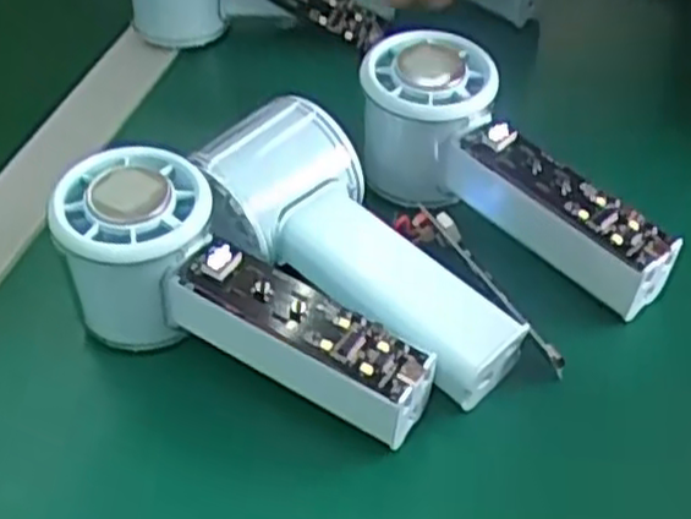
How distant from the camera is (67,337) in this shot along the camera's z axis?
0.365 m

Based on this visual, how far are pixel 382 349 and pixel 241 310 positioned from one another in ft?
0.169

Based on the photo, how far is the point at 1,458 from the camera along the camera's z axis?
0.400m

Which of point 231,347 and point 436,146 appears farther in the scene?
point 436,146

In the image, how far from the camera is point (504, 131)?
0.363 meters

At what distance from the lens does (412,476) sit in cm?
33.2

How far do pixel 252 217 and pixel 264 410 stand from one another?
74mm

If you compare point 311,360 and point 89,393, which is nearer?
point 311,360

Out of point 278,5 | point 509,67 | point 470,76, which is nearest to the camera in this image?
point 470,76

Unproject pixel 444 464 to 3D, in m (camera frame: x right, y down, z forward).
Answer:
(0.036, 0.074, 0.326)

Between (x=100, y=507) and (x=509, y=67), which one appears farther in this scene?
(x=509, y=67)

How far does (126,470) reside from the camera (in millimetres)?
381

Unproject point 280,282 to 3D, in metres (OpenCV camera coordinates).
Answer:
(-0.023, 0.008, 0.321)

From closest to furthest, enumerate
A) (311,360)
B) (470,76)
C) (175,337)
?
(311,360), (175,337), (470,76)

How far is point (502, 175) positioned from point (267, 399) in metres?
0.130

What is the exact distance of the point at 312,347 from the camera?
1.006 ft

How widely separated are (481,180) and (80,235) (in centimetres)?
16.3

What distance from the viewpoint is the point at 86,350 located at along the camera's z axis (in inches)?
14.38

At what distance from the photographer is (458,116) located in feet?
1.211

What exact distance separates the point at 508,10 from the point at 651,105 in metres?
0.163

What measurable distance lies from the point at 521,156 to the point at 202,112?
21.0 cm

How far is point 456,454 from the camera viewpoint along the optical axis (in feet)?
1.060

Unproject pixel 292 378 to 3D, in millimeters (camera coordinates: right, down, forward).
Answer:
(-19, 43, 323)
